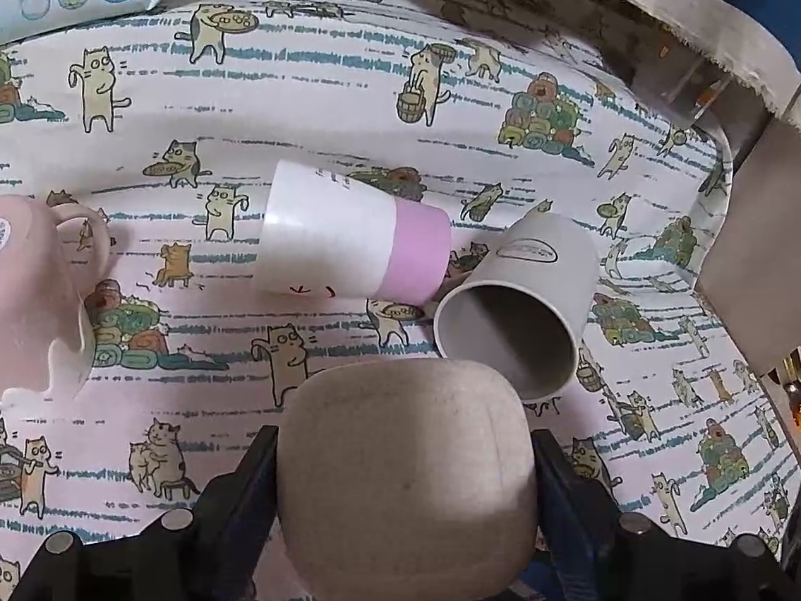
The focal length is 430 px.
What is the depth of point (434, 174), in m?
0.302
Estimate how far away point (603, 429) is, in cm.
26.4
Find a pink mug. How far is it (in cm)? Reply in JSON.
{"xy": [41, 355], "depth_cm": 14.9}
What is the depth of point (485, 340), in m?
0.282
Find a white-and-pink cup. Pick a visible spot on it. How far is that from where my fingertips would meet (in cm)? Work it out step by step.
Where the fingertips would meet: pixel (401, 435), depth ≈ 13.1 cm
White-and-pink cup: pixel (335, 237), depth ≈ 22.4 cm
Ahead = object depth - fingertip depth = 22.4 - 13.1 = 9.3 cm
Right of the fingertips ≈ -3.5 cm
Down from the fingertips ≈ -7.9 cm
Straight-line distance = sqrt(ahead^2 + right^2 + down^2) = sqrt(9.3^2 + (-3.5)^2 + (-7.9)^2) = 12.7 cm
